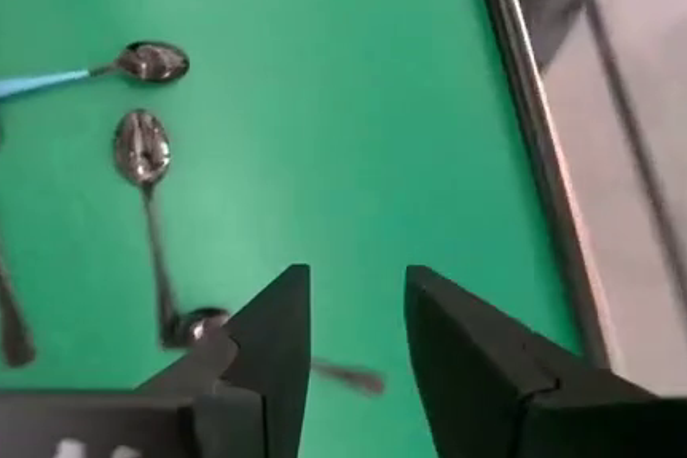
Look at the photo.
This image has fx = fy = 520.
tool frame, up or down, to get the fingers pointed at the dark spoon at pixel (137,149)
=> down
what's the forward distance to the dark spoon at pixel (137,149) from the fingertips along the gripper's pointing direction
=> 10.4 inches
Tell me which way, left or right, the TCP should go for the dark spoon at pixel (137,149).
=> left
